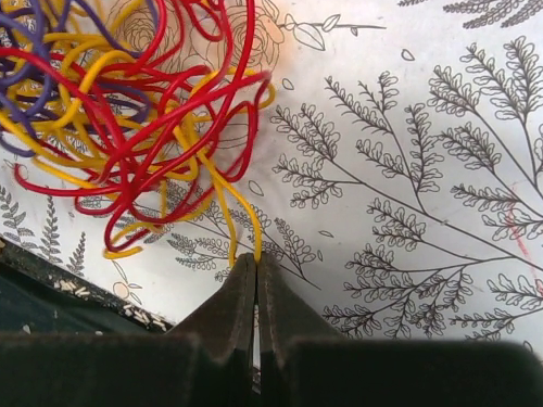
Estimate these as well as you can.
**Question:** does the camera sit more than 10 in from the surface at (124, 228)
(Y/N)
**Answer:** N.

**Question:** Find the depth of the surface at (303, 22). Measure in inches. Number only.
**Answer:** 5.3

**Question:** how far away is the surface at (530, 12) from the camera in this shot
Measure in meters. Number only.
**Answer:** 0.112

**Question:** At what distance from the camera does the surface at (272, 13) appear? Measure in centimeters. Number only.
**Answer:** 13.8

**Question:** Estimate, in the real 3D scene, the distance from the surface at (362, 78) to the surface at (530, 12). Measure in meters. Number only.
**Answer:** 0.046

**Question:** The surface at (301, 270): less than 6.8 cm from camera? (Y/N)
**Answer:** N.

